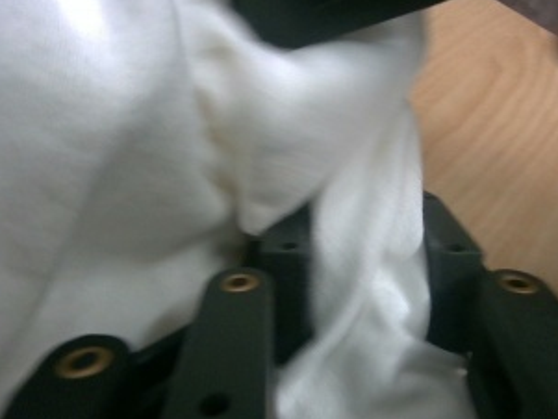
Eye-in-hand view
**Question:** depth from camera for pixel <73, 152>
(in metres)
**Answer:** 0.091 metres from the camera.

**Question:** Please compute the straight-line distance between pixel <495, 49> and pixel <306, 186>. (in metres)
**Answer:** Estimated: 0.277 metres.

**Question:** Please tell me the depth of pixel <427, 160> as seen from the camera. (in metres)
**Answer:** Close to 0.204 metres.

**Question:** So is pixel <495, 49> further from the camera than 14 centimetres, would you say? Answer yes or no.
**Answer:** yes

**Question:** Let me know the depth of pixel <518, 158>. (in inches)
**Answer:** Approximately 8.6 inches.

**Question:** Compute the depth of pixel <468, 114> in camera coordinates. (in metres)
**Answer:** About 0.234 metres from the camera.

